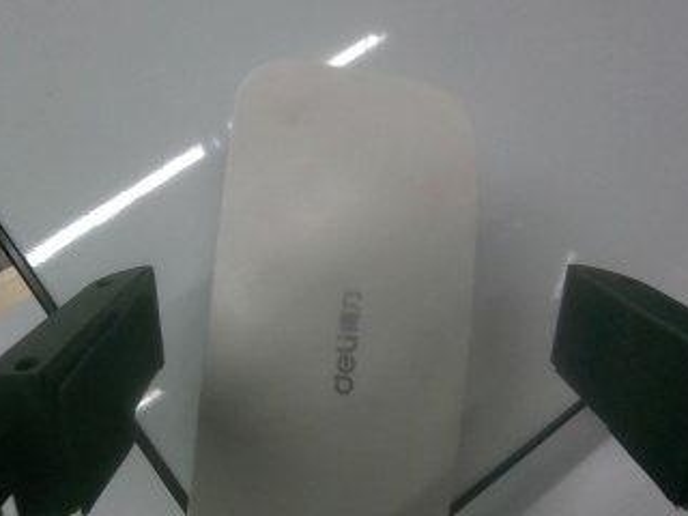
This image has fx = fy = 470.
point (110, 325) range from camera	7.3 centimetres
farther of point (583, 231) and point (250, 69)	point (583, 231)
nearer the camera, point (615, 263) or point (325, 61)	point (325, 61)
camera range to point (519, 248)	14.6 centimetres
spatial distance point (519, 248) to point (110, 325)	11.7 centimetres
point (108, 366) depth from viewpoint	7.1 centimetres
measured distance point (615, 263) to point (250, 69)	12.7 centimetres
